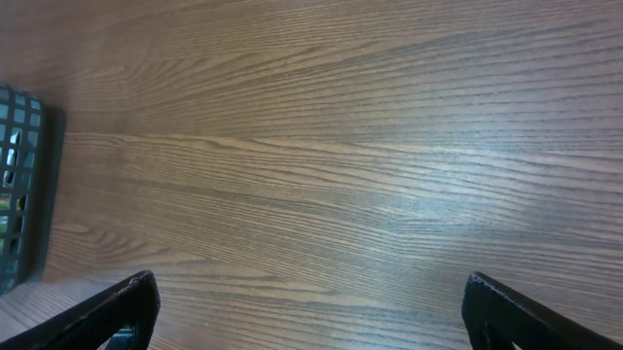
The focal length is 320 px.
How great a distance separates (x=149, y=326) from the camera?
0.092 meters

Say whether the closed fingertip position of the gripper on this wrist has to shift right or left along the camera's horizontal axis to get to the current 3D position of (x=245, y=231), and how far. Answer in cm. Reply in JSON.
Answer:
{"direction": "left", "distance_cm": 7.9}

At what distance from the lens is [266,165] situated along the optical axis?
40.0 centimetres

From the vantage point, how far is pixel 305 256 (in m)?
0.363

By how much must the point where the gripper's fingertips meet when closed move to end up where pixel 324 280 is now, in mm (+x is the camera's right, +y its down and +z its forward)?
(18, 84, 254)

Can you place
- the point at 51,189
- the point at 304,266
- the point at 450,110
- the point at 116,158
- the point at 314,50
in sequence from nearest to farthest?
the point at 450,110 < the point at 304,266 < the point at 314,50 < the point at 116,158 < the point at 51,189

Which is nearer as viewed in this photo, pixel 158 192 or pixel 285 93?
pixel 285 93

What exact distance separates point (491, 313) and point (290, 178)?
0.313 meters

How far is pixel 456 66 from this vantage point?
322mm

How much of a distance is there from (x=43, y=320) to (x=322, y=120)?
1.997 ft

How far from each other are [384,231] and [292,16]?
0.985 feet

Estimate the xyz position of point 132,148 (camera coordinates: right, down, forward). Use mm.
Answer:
(-286, -41, 511)

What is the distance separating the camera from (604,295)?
0.826ft

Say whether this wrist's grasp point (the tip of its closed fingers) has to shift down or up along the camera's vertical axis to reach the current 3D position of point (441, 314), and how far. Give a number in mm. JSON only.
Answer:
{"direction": "down", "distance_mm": 99}

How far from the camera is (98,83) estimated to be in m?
0.575

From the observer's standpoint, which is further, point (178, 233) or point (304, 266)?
point (178, 233)

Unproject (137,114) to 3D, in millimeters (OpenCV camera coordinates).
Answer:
(-282, -98, 518)

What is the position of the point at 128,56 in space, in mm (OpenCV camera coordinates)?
(-317, -205, 550)

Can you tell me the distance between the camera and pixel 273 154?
1.308 feet

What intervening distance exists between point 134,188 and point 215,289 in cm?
21.9

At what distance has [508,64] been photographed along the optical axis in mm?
302

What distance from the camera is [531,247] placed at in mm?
276

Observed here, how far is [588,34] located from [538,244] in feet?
0.632

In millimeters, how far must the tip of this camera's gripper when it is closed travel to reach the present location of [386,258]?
249

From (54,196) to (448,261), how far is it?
671mm

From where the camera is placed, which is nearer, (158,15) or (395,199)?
(395,199)

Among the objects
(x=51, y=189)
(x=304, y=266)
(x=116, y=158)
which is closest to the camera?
(x=304, y=266)
